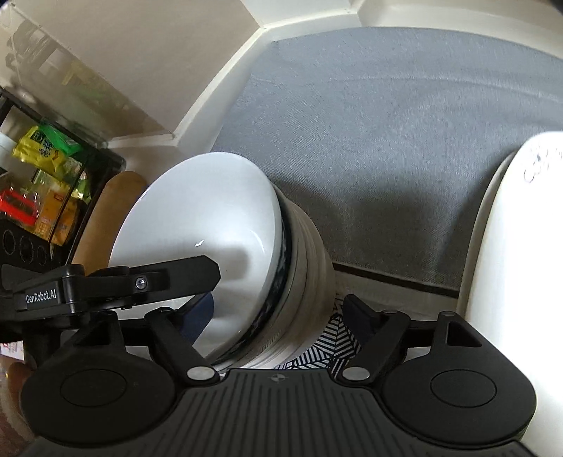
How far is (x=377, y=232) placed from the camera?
172mm

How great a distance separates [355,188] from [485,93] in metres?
0.154

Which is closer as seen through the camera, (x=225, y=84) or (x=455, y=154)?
(x=455, y=154)

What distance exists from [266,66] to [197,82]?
95 millimetres

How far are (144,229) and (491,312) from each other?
20.9 centimetres

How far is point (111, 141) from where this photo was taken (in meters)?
0.418

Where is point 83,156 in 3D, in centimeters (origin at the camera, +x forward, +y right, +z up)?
(39.4, -41.4, 16.9)

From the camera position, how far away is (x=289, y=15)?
0.259 meters

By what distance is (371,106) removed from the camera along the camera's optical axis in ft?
0.683

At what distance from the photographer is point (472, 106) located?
15.7 centimetres

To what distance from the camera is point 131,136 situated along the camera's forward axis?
0.348m

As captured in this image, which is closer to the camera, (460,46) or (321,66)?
(460,46)

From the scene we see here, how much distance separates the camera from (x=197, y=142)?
11.62 inches

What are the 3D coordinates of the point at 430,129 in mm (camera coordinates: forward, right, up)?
(172, 111, 87)

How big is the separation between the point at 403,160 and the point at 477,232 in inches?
3.39

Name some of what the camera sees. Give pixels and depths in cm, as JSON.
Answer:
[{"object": "big white bowl", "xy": [201, 228], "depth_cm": 16.0}, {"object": "gray carpet", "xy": [387, 140], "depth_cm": 18.9}, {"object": "white plate", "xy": [510, 264], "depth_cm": 9.8}]

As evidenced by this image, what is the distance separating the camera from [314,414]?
4.5cm
